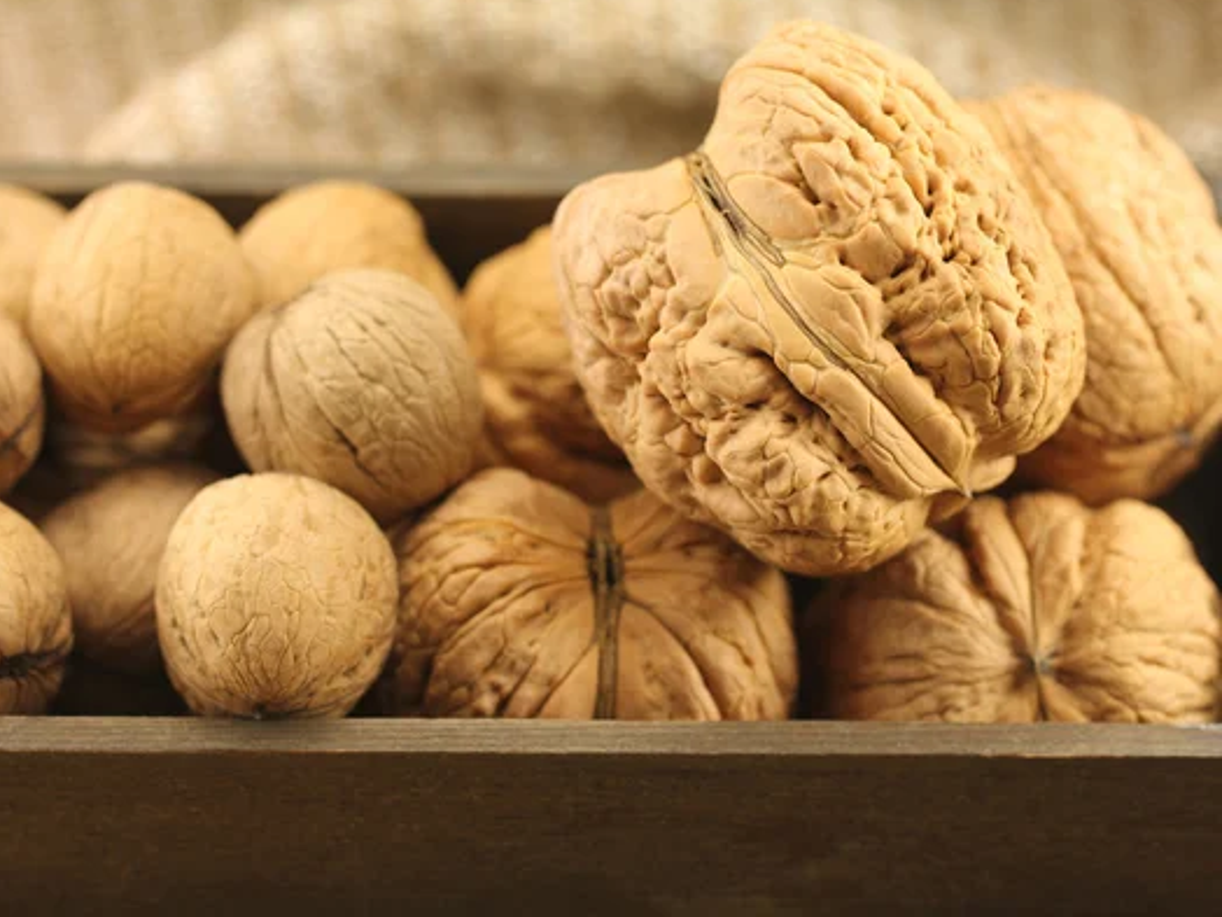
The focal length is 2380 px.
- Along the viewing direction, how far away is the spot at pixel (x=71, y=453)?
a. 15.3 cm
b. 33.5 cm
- b. 33.5 cm
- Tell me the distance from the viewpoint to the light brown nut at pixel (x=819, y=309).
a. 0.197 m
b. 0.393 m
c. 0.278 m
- c. 0.278 m
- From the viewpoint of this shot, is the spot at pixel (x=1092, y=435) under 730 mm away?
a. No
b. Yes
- b. Yes
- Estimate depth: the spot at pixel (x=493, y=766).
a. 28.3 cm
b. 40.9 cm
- a. 28.3 cm
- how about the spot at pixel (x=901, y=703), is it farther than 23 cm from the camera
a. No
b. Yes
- b. Yes
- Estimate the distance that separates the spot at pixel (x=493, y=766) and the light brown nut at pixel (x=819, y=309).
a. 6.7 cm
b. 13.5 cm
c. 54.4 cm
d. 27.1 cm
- a. 6.7 cm
